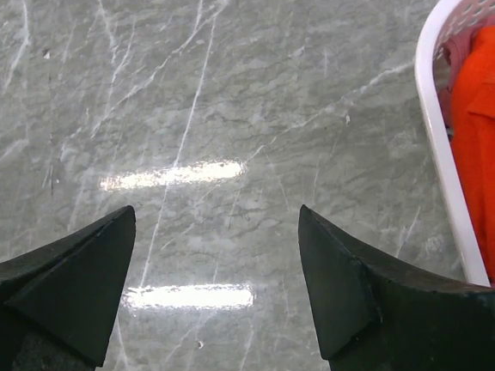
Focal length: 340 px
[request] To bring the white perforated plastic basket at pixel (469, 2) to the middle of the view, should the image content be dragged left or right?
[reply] left
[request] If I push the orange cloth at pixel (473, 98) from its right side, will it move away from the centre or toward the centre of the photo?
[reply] toward the centre
